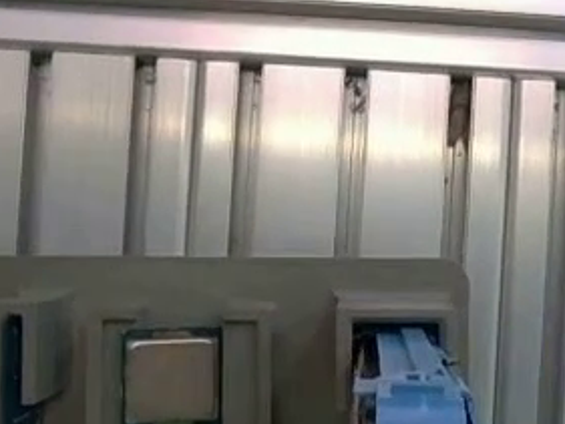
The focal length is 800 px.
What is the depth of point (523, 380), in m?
0.302
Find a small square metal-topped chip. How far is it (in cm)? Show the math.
Pixel: (171, 366)
Opposite edges: (123, 379), (218, 379)
Apparent size = 218 − 123 = 95 px
Real size ≈ 3.3 cm
Depth = focal length × real size ÷ apparent size = 800 × 3.3 ÷ 95 = 27.8 cm
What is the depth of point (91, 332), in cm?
28.2
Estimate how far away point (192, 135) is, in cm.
30.3
